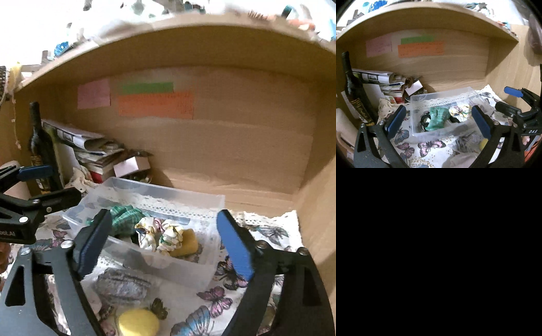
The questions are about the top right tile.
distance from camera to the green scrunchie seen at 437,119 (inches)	9
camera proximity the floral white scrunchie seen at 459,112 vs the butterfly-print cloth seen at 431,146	butterfly-print cloth
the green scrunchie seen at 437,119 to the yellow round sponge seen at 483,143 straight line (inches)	7
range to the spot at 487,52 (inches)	16
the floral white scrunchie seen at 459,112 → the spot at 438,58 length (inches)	10
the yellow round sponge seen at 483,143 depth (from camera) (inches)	7
